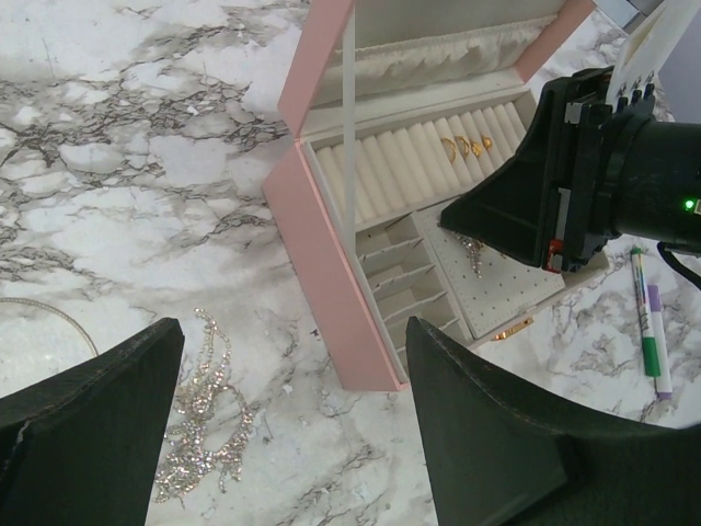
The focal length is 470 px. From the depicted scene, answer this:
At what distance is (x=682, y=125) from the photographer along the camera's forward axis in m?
0.229

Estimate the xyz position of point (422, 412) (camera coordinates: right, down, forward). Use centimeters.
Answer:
(1.9, 4.1, 12.9)

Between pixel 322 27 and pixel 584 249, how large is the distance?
0.572 ft

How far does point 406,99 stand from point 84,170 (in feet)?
0.762

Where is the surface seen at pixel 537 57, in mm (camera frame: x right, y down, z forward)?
(151, -166, 396)

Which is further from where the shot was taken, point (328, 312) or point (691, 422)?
point (691, 422)

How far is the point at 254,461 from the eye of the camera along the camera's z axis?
1.048 feet

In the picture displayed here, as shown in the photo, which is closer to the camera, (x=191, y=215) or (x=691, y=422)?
(x=191, y=215)

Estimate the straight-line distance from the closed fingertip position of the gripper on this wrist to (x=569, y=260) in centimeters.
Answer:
17.1

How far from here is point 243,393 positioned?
0.327 metres

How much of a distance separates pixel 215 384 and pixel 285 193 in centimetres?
14.1

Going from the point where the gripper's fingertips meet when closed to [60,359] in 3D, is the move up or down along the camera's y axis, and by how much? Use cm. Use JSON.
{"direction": "down", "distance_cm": 4.0}

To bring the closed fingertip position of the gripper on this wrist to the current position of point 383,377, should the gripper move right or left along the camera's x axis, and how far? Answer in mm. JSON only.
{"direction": "right", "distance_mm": 39}

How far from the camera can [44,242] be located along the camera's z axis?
29.0cm

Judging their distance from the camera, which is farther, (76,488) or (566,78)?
(566,78)

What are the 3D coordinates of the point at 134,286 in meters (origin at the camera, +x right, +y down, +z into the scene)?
(-0.146, 0.016, 0.309)

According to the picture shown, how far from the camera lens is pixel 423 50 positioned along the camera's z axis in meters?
0.310

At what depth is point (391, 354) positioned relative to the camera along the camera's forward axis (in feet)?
0.961

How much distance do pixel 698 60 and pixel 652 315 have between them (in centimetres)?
37.2

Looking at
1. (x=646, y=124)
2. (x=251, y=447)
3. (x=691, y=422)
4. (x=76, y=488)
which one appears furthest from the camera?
(x=691, y=422)

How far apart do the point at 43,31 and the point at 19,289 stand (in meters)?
0.186

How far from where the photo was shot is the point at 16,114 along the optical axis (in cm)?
29.9

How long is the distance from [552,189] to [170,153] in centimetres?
25.7

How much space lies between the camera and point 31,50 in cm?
31.3

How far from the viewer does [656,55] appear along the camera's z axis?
235 mm

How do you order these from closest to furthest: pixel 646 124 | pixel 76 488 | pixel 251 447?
pixel 76 488 → pixel 646 124 → pixel 251 447

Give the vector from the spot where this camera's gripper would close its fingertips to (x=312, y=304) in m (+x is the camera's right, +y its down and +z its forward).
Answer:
(-0.011, 0.010, 0.209)
